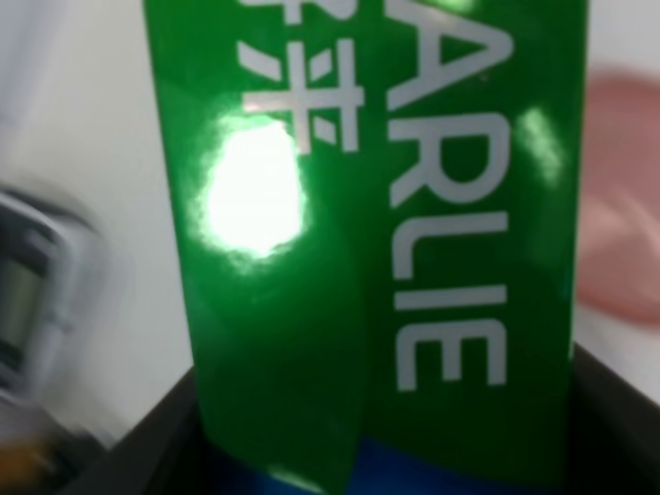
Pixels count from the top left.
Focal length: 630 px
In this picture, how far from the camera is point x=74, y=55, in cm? ~50.7cm.
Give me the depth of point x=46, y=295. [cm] ~45.6cm.
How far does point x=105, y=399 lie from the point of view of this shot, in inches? ~19.6in.
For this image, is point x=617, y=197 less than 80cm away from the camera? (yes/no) Yes.
